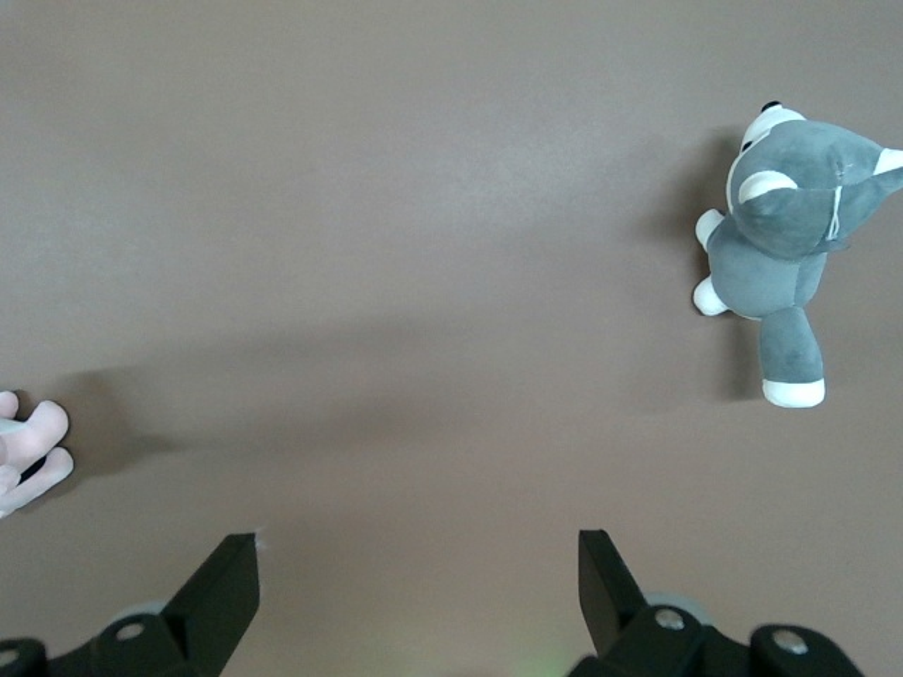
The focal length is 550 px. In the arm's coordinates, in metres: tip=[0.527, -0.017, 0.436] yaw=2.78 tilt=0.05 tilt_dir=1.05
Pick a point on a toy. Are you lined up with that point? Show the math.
Toy: pixel (807, 179)
Going straight down, the gripper lands at: (444, 328)
Error right in the picture: about 0.291 m
Error up in the picture: about 0.139 m
Picture right, in the arm's axes = (cos(yaw), sin(yaw)) = (cos(2.78), sin(2.78)) = (-0.935, 0.354)
Picture up, in the arm's axes = (-sin(yaw), cos(yaw)) = (-0.354, -0.935)
Move = error right * picture right + error up * picture up = 0.291 * (-0.935, 0.354) + 0.139 * (-0.354, -0.935) = (-0.321, -0.027) m
New position = tip + move = (0.527, -0.017) + (-0.321, -0.027) = (0.206, -0.044) m
Distance to move = sqrt((-0.321)^2 + (-0.027)^2) = 0.322 m
Lined up (within 0.02 m)? 0.322 >= 0.02, so no
